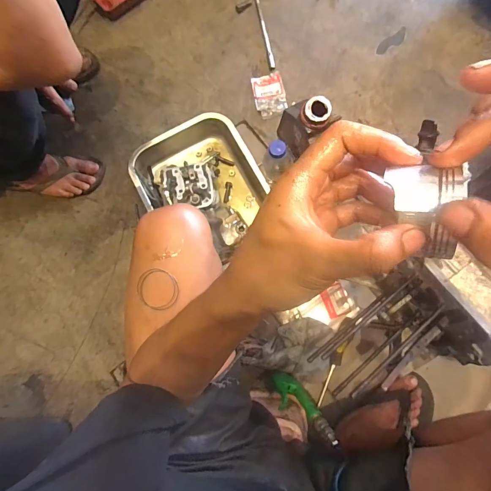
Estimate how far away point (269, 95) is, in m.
0.837
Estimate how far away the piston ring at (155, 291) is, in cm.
42.5
